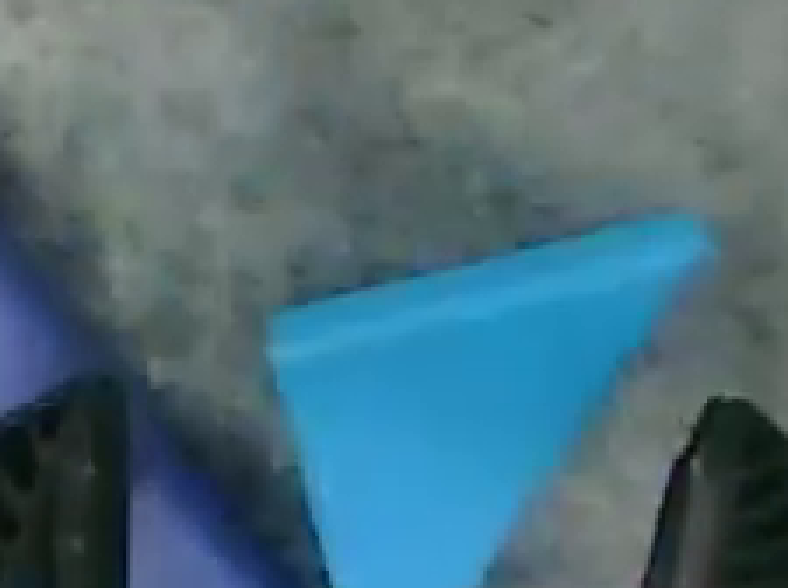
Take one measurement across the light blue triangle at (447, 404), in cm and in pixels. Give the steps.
Actual size ≈ 2.3 cm
Edges: (304, 305), (548, 474)
Size in pixels = √((548 - 304)² + (474 - 305)²) = 297 px
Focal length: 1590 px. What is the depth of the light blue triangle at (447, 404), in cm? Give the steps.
Distance from the camera = focal length · actual size / size in pixels = 1590 · 2.3 / 297 = 12.3 cm
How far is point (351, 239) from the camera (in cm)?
12.9
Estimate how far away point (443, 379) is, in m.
0.120
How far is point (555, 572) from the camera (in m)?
0.138
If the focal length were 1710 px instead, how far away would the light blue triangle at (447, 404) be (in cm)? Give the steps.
Distance from the camera = focal length · actual size / size in pixels = 1710 · 2.3 / 297 = 13.2 cm
